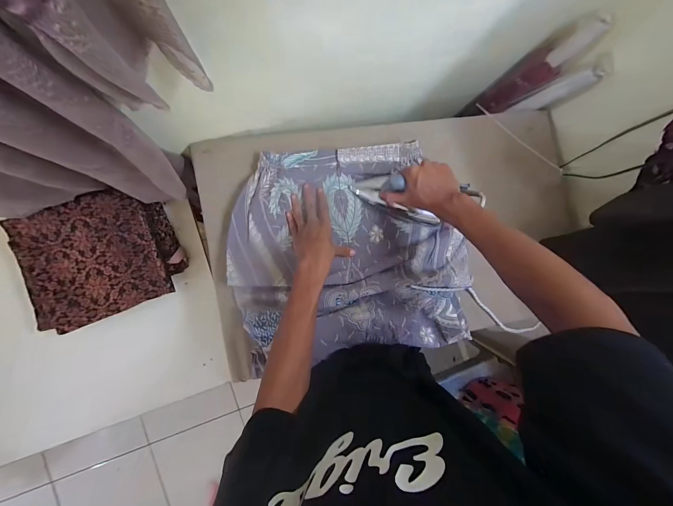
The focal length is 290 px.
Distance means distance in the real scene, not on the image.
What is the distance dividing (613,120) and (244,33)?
0.698 meters

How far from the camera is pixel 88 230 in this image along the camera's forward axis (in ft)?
2.015

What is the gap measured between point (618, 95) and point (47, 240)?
1.190 meters

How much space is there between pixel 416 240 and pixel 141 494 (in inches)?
76.33

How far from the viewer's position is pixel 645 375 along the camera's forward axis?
0.228 m

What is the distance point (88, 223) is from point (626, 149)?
1097mm

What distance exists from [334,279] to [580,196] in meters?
0.603

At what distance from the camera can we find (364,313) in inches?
21.21

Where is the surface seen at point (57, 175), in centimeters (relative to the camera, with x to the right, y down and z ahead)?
(-44.6, -12.4, 46.0)

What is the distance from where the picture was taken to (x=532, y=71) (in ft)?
2.132

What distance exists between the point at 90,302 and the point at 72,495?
152.8 cm

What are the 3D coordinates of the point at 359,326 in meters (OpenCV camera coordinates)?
(0.042, 0.134, 0.526)

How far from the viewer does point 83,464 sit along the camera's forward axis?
145.2 cm

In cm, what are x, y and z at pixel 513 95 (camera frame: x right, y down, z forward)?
(43.3, -38.5, 70.4)

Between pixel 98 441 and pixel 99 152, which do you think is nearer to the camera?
pixel 99 152

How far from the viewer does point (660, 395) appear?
0.702 feet

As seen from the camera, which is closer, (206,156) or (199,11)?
(199,11)

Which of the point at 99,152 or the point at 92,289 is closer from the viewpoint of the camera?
the point at 99,152

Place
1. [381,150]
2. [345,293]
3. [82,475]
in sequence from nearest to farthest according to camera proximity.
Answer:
[345,293], [381,150], [82,475]

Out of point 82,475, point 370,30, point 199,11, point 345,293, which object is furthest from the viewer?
point 82,475

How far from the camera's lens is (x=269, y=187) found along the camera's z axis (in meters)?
0.579

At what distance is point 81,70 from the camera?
10.26 inches

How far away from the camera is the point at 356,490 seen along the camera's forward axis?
250 mm
